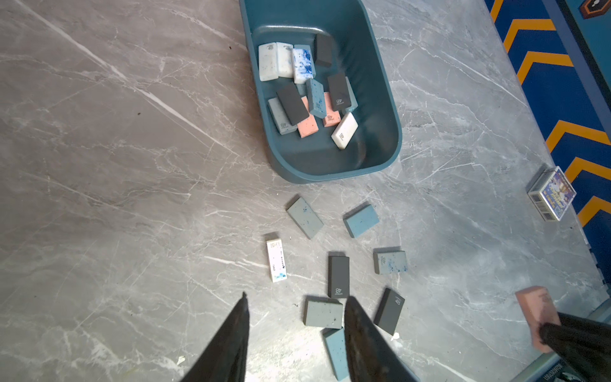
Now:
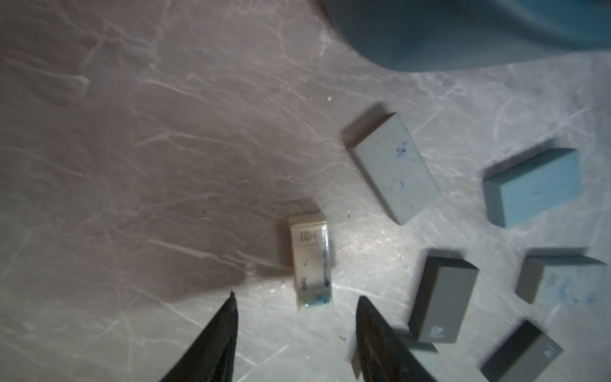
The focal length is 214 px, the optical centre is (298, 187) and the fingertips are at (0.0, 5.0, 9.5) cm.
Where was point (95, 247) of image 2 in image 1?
[181, 262]
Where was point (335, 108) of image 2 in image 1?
[280, 197]
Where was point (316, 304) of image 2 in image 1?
[280, 278]
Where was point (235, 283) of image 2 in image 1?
[242, 275]
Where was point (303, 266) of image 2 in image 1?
[272, 259]
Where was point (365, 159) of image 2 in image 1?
[292, 214]
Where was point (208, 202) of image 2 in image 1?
[231, 237]
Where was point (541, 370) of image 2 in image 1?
[399, 313]
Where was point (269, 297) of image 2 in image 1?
[258, 282]
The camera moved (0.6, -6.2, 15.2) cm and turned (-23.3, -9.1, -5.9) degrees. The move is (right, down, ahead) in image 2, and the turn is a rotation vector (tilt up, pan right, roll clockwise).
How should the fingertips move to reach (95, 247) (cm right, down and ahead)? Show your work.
Same point in image 1: (181, 262)
Lens distortion: small
With the camera's turn undone = (181, 262) rotated by (23.3, 9.1, 5.9) degrees = (224, 161)
Shift in x = 224 − 95 = 129 px
Pixels from centre = 224 − 298 = -74 px
Depth = (focal length × move right − pixels from centre × move ahead) / shift = (214 × 0.6 − (-74) × 15.2) / 129 = (128.4 − (-1124.8)) / 129 = 1253.2 / 129 = 9.7 cm
Right of the camera ≈ -9.2 cm
Down from the camera ≈ 2.5 cm
From the fingertips = (right, down, depth) − fingertips = (-9.2, 2.5, 9.7) − (0.0, 5.0, 9.5) = (-9.2, -2.5, 0.2) cm
Is that point where the fingertips would close? no
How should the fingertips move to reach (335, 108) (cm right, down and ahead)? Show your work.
Same point in image 1: (280, 197)
Lens distortion: small
With the camera's turn undone = (280, 197) rotated by (23.3, 9.1, 5.9) degrees = (318, 106)
Shift in x = 318 − 335 = -17 px
Pixels from centre = 318 − 298 = 20 px
Depth = (focal length × move right − pixels from centre × move ahead) / shift = (214 × 0.6 − 20 × 15.2) / (-17) = (128.4 − 304) / (-17) = -175.6 / (-17) = 10.3 cm
Right of the camera ≈ 1.8 cm
Down from the camera ≈ -3.6 cm
From the fingertips = (right, down, depth) − fingertips = (1.8, -3.6, 10.3) − (0.0, 5.0, 9.5) = (1.8, -8.6, 0.8) cm
Is that point where the fingertips would close? no
